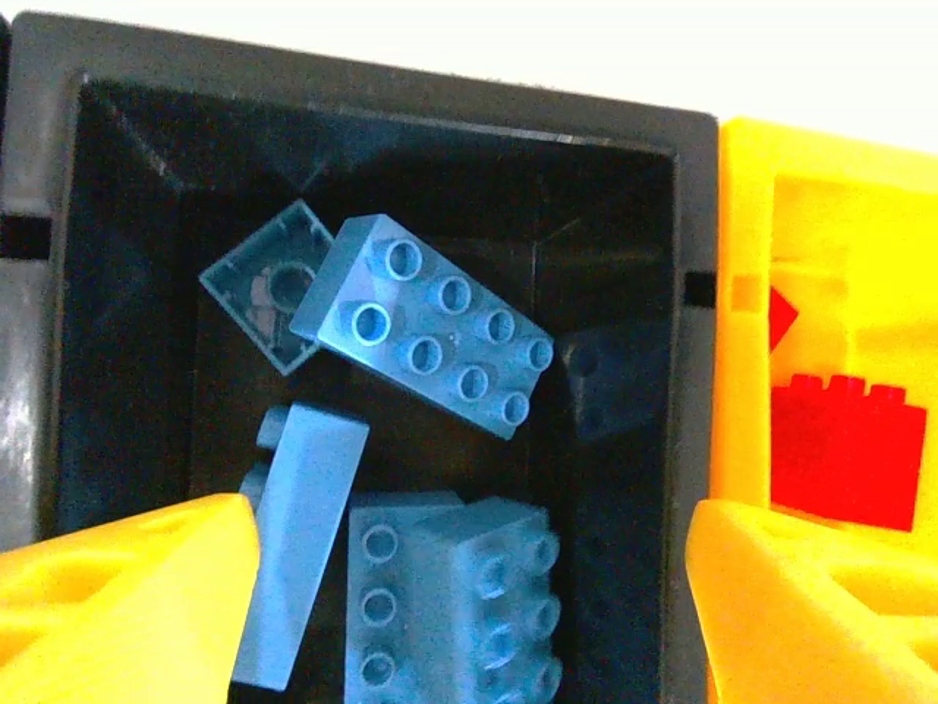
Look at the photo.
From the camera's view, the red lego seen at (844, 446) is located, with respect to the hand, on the right.
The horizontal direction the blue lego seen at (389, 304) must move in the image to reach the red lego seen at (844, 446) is right.
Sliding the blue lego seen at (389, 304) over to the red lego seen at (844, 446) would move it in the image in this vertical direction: down.
